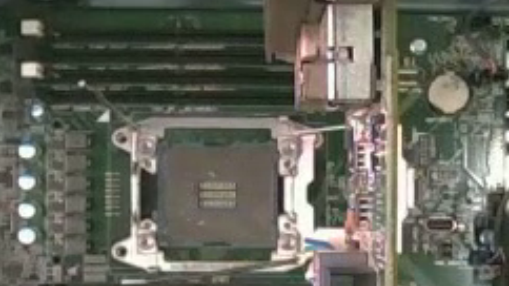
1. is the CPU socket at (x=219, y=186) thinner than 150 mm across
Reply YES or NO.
YES.
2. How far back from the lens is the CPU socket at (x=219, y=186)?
Approx. 16 in.
